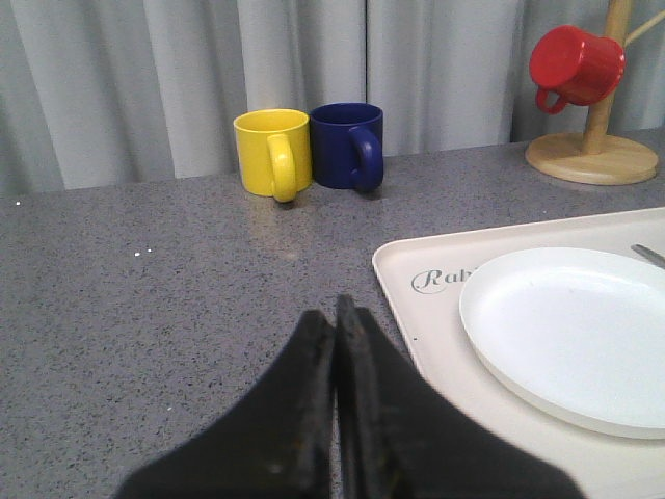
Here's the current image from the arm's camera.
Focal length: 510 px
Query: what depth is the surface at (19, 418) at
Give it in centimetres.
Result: ~33.1 centimetres
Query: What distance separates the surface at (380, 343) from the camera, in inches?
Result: ~3.9 inches
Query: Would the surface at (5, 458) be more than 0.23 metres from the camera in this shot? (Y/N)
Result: Y
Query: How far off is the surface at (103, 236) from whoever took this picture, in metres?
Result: ~0.539 metres
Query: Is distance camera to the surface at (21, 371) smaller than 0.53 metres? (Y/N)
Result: Y
